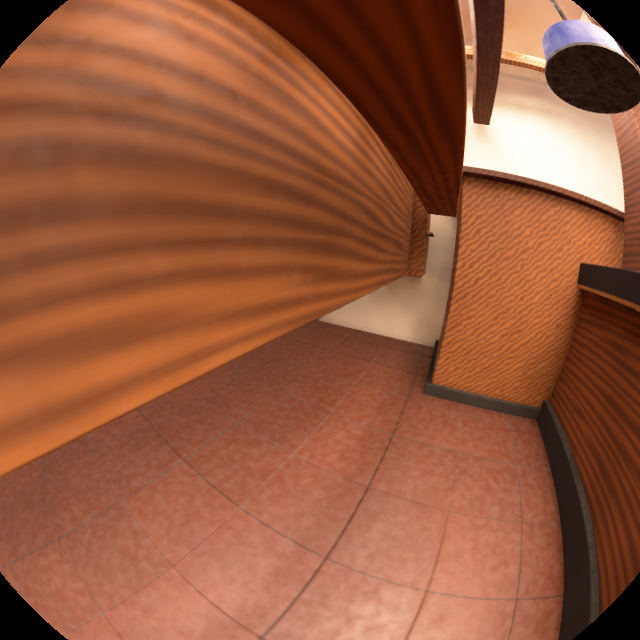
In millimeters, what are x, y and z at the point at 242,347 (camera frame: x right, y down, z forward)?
(-129, 46, 392)

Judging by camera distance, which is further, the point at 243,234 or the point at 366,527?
the point at 366,527

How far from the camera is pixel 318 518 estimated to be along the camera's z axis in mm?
798

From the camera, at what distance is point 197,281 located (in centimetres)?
29.0

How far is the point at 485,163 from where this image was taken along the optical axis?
1757mm

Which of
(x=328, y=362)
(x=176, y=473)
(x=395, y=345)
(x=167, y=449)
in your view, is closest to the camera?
(x=176, y=473)

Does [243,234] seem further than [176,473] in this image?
No

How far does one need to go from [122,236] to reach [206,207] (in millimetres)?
119

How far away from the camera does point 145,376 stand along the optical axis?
24.1 centimetres

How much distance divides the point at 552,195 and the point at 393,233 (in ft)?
3.986

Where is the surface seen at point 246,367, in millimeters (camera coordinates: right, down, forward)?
(-621, 401, 1987)

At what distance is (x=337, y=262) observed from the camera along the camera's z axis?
639 mm

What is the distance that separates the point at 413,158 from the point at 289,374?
5.673ft

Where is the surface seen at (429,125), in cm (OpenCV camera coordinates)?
(21.1, -37.5, 33.5)

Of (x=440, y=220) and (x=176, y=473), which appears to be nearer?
(x=176, y=473)

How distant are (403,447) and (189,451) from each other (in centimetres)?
118.6

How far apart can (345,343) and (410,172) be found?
2.059 metres

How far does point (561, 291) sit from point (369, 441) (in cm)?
159.3

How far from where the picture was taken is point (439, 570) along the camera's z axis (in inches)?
19.78

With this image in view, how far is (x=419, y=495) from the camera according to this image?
89.0cm

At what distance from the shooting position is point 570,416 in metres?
0.855

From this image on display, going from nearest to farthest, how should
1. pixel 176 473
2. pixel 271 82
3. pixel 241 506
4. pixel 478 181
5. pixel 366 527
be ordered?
1. pixel 271 82
2. pixel 366 527
3. pixel 241 506
4. pixel 176 473
5. pixel 478 181

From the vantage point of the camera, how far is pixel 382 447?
3.999 feet
